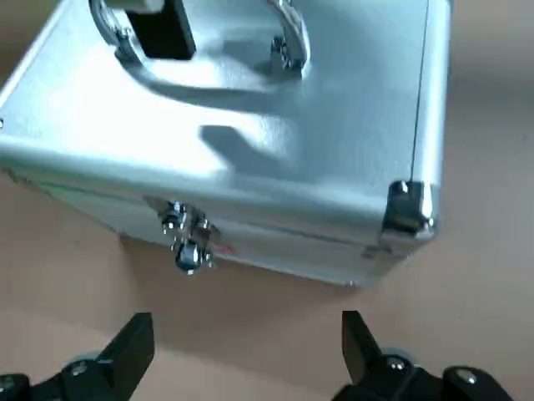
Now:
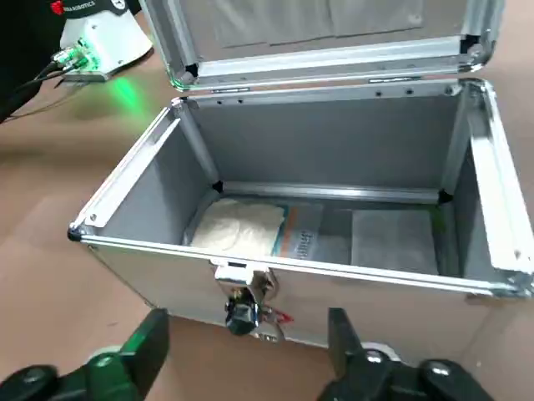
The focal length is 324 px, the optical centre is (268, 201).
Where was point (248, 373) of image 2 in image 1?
[200, 284]
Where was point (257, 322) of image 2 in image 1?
[201, 260]
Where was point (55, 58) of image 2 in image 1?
out of view
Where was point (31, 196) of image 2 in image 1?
out of view
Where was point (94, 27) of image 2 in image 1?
out of view
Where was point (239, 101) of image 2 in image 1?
hidden
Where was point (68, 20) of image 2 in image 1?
out of view
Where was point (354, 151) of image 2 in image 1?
hidden
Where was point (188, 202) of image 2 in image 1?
hidden
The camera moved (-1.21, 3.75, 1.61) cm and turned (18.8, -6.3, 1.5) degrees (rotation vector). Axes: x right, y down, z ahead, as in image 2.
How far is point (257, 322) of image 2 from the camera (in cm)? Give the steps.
In image 1: (201, 260)
Lens distortion: small
Without the rotation = (201, 260) rotated by (-18.8, 6.3, -1.5) degrees = (235, 381)
Shift in y = 381 - 322 = 59 px
Pixels from centre = 381 - 201 = 180 px
Depth = (focal length · move down - pixels from centre · move ahead) / shift = (324 · 3.75 - 180 · 1.61) / 59 = (1215 - 289.8) / 59 = 925.2 / 59 = 15.7 cm
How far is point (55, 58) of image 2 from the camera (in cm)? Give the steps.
In image 1: out of view, so can't triangulate
Estimated depth ≈ 67.3 cm
